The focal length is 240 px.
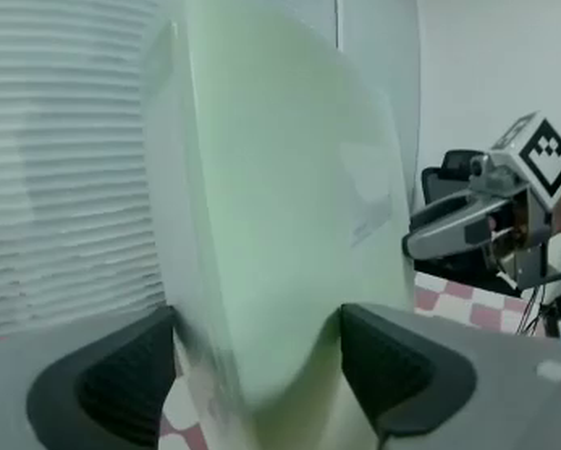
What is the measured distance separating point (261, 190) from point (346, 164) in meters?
0.05

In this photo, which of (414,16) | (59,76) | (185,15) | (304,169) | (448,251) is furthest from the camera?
(414,16)

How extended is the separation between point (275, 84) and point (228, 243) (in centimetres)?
5.9

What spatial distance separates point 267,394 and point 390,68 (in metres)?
1.29

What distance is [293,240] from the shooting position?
85mm

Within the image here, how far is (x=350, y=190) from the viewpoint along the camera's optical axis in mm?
110

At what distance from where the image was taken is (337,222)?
10.4 centimetres

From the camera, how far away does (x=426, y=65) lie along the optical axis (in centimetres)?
132.6

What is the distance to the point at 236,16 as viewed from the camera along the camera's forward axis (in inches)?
2.66

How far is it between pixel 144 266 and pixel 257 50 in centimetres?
44.3

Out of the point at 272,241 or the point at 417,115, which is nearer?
the point at 272,241

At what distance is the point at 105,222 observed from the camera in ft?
1.14

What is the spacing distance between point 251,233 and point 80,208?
386 millimetres

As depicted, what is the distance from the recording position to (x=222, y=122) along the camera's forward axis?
0.07 m

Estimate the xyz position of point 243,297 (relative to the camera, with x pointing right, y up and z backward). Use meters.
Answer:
(-0.011, -0.021, -0.070)

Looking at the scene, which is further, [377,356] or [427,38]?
[427,38]

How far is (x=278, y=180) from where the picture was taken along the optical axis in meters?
0.08

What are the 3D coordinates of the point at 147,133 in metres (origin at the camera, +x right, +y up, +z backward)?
(-0.048, 0.033, -0.077)

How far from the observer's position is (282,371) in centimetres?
8.0

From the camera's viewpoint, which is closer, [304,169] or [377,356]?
[377,356]

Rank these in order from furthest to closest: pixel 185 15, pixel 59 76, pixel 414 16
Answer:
pixel 414 16 > pixel 59 76 > pixel 185 15

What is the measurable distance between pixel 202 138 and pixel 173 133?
1.0 cm

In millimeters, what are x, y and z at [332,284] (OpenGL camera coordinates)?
(22, -25, -102)
